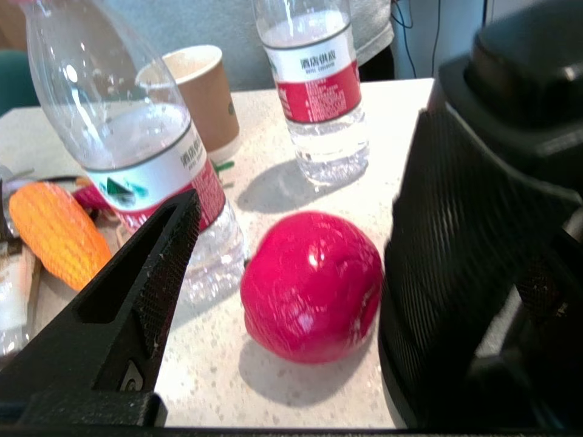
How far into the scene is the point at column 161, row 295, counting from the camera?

approximately 4 inches

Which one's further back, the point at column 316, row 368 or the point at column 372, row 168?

the point at column 372, row 168

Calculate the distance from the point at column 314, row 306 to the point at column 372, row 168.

approximately 7 inches

